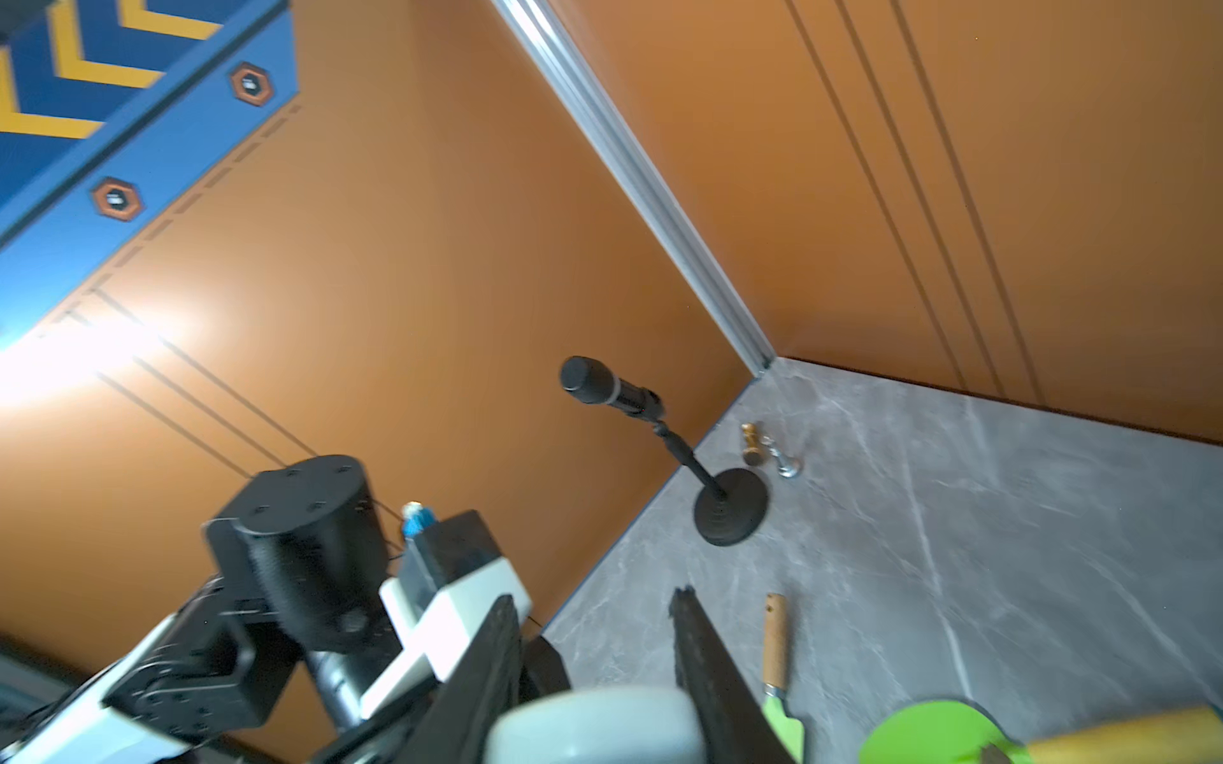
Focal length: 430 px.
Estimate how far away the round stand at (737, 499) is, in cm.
58.0
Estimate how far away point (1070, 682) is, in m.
0.311
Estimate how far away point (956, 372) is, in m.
0.512
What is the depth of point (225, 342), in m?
0.555
